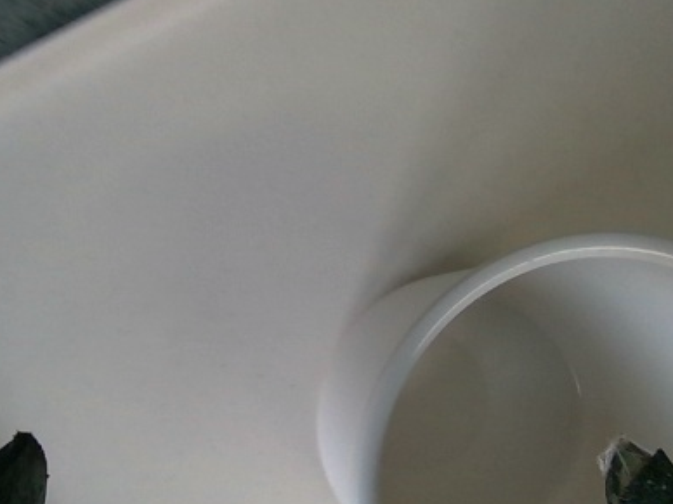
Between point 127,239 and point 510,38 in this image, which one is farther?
point 510,38

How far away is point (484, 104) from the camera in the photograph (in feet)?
0.732

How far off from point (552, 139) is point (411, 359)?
0.124 m

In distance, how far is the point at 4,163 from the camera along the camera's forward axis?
20.0cm

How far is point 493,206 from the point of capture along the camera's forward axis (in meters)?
0.219

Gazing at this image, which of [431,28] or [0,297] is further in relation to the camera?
[431,28]

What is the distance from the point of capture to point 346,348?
206mm

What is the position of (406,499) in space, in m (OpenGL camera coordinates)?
(0.021, -0.074, -0.204)

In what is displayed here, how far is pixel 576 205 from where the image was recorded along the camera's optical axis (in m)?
0.223

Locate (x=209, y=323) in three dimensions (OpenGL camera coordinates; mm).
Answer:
(-38, -21, -203)

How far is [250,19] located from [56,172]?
2.96 inches

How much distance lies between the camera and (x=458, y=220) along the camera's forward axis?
0.713 feet

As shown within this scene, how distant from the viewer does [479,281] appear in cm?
13.0

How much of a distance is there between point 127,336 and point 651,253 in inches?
5.42

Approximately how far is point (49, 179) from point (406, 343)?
129 mm

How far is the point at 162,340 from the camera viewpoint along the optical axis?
20.0 centimetres

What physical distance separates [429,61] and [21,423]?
0.165m

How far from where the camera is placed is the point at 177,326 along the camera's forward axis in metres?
0.201

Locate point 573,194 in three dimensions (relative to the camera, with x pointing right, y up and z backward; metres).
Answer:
(0.072, 0.017, -0.223)

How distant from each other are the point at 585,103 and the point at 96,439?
18.1 cm

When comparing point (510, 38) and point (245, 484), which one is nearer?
point (245, 484)
